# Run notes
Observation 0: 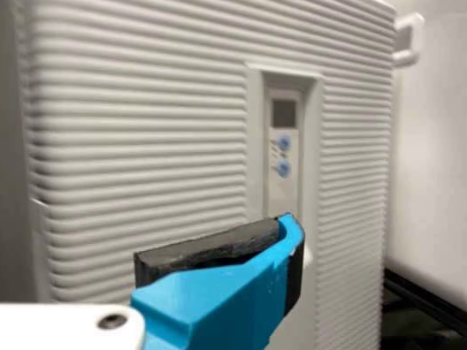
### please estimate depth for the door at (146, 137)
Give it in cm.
About 21.6 centimetres.

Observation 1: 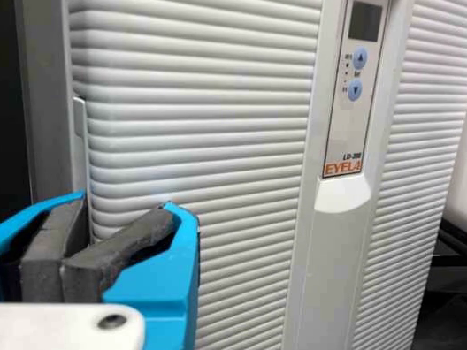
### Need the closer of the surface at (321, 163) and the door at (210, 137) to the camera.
The door at (210, 137) is nearer.

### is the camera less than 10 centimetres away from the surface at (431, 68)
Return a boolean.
false

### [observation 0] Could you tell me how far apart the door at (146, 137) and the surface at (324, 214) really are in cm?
Best guess: 17.1 centimetres.

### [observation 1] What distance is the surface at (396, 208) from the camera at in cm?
30.8 centimetres.

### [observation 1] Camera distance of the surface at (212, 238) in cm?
It's about 21.5 centimetres away.

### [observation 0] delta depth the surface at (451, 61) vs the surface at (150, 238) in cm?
12.3 centimetres farther.

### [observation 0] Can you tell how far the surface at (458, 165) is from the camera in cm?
Its depth is about 34.9 centimetres.

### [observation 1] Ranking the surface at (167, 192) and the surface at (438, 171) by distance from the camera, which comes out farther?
The surface at (438, 171).

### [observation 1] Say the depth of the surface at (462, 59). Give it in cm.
About 30.4 centimetres.

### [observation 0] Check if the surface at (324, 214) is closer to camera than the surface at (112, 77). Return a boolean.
false

